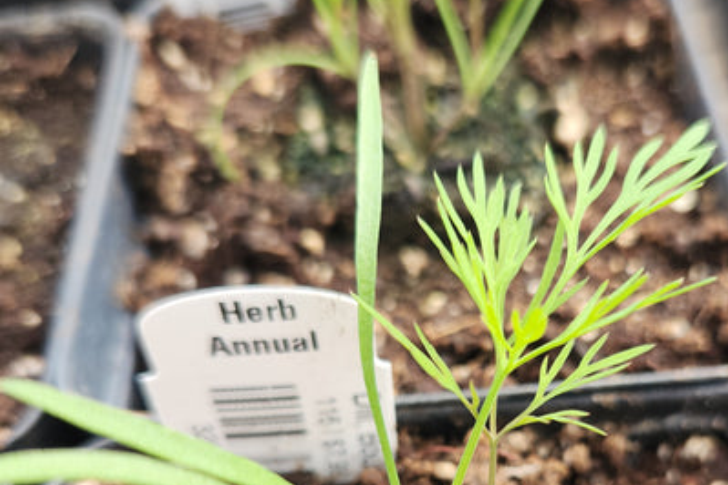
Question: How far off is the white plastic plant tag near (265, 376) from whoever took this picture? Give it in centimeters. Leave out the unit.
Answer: 14.6

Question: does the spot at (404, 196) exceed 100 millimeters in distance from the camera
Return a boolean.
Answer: True

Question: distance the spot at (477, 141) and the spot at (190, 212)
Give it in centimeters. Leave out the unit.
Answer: 3.7

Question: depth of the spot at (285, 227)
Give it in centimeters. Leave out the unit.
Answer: 18.3

